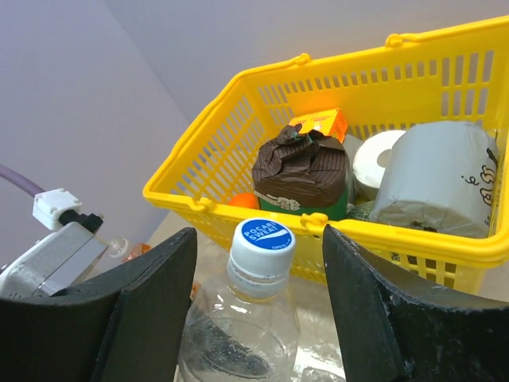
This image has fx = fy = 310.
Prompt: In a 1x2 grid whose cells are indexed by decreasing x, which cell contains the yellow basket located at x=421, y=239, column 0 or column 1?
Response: column 0

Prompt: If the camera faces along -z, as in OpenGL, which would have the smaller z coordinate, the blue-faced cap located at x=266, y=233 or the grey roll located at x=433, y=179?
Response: the grey roll

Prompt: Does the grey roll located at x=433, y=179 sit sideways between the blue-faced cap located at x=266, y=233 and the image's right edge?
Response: yes

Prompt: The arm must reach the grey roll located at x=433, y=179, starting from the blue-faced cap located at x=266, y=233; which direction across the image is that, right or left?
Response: right

